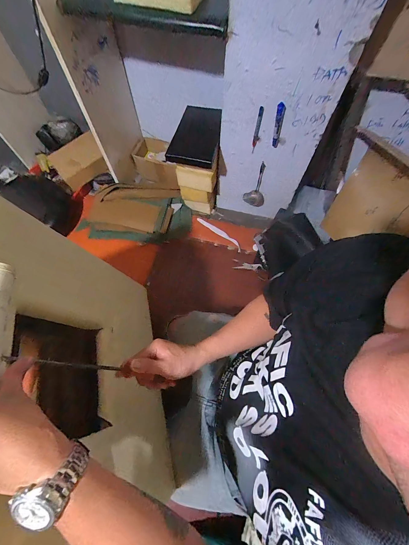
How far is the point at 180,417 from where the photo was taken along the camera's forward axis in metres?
0.65

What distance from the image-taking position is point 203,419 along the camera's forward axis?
57.1 centimetres

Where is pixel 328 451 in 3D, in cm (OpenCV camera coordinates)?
(11.0, 15.9, 21.3)

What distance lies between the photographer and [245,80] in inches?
25.46

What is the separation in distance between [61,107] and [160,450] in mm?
1399

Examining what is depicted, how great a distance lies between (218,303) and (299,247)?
0.40 meters

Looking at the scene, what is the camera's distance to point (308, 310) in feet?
1.00

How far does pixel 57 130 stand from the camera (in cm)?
112.6

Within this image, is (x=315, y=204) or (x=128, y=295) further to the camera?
(x=315, y=204)

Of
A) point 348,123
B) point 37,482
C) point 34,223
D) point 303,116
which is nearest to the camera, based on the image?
point 37,482

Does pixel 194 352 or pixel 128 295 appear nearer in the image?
pixel 194 352

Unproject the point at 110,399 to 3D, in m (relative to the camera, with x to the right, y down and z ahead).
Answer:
(-0.242, 0.331, 0.622)

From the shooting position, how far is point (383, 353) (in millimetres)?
84

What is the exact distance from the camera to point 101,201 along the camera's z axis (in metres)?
1.07

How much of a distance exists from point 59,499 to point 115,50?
1.19 metres

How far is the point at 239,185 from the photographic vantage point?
38.69 inches

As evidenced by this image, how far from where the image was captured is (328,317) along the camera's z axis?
26.9cm

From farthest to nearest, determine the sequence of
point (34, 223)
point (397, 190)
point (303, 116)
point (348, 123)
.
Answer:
point (397, 190) > point (348, 123) > point (303, 116) > point (34, 223)

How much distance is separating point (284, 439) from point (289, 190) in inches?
34.38

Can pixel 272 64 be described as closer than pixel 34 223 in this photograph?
No

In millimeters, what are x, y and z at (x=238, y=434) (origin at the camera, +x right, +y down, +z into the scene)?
(50, 236, 350)

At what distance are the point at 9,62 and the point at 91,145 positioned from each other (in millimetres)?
381

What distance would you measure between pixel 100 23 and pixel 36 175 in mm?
708
